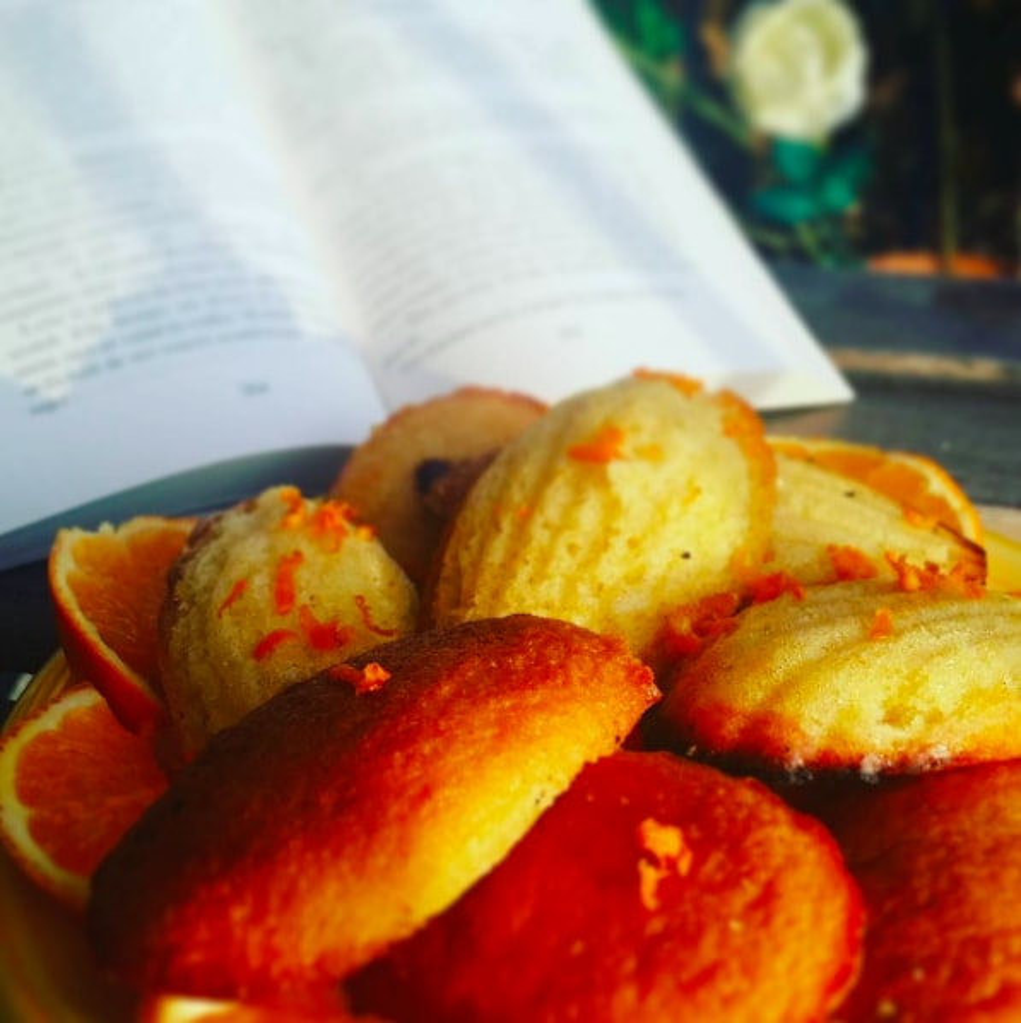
Judging by eye, the orange zest shred @ <660, 859> is 217 mm from the camera.
Measured end to end, the golden brown madeleine @ <356, 806> is approximately 72 mm.
Along its longest axis, the orange zest shred @ <660, 859> measures 10 mm.
